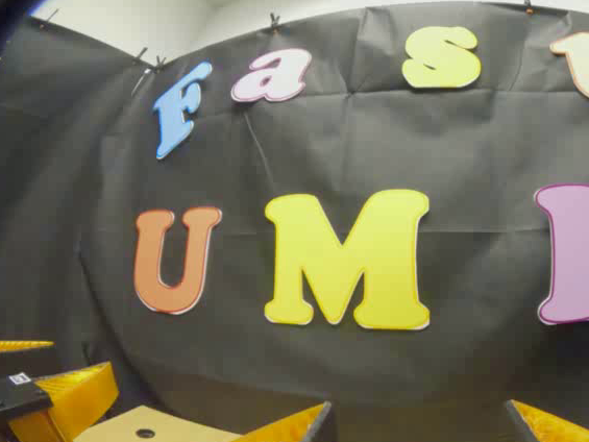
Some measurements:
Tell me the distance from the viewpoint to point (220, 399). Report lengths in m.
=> Roughly 0.719 meters from the viewpoint.
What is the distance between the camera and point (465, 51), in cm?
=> That's 68.2 centimeters.
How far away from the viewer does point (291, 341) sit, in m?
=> It's 0.665 meters away.
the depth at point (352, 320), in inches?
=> Around 24.7 inches.
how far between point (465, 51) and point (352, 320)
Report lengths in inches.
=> 31.1 inches
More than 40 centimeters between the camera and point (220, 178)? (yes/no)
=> Yes
